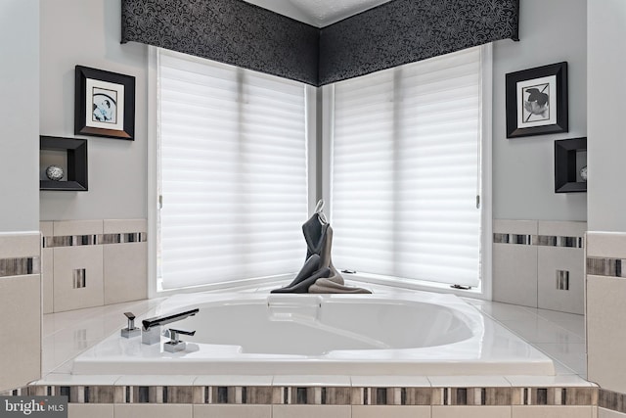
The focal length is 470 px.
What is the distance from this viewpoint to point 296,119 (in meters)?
3.50

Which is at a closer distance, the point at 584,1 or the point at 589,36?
the point at 589,36

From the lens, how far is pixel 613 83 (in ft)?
4.87

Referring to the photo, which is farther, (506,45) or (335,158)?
(335,158)

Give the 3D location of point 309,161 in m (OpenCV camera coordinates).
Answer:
(-0.03, -0.36, 3.56)

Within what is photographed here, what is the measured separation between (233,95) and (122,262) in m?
1.29

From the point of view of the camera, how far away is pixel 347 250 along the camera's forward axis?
3.43m

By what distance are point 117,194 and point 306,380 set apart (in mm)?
1623

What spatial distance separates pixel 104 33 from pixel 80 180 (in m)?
0.79

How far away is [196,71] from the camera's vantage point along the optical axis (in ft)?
9.53

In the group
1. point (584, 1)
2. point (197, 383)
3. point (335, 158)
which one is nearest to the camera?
point (197, 383)

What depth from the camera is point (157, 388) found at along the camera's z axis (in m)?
1.43

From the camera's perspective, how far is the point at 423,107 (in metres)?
2.99

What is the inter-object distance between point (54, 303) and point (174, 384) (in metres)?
1.24

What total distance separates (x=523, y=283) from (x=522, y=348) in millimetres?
921

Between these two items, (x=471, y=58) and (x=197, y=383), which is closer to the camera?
(x=197, y=383)

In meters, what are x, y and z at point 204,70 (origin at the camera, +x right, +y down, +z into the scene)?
(-0.68, -0.87, 2.96)

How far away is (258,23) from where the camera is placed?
10.3 feet

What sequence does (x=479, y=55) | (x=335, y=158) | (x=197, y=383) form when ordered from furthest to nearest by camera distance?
(x=335, y=158) > (x=479, y=55) > (x=197, y=383)

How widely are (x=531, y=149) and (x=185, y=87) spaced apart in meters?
2.01

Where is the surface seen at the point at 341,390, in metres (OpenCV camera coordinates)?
(0.09, 0.55, 1.42)

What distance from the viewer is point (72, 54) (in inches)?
93.1

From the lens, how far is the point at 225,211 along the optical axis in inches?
120
